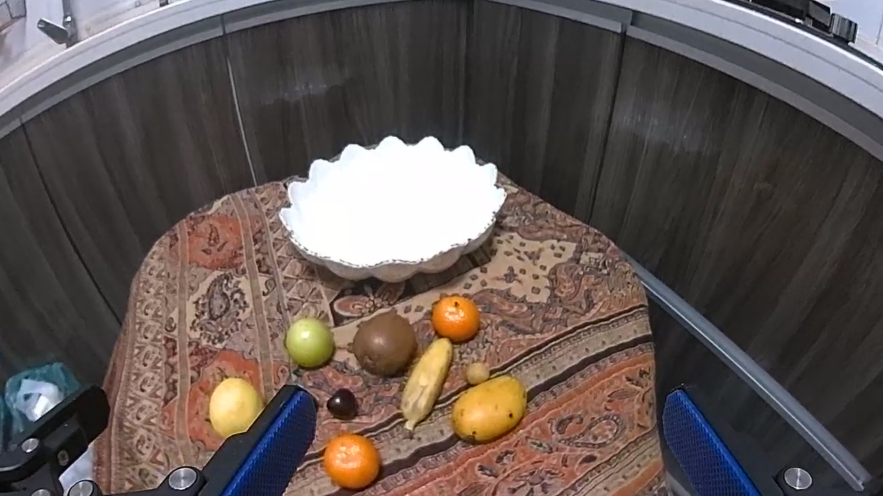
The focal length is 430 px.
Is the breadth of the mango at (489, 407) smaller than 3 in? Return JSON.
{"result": true}
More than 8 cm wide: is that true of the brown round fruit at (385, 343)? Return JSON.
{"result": false}
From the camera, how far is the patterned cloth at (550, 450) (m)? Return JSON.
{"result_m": 0.333}
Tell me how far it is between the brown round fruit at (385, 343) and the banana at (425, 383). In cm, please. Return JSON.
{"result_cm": 5.2}
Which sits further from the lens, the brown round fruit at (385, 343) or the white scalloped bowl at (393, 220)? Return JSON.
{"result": "white scalloped bowl"}
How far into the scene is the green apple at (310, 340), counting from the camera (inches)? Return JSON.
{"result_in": 14.9}
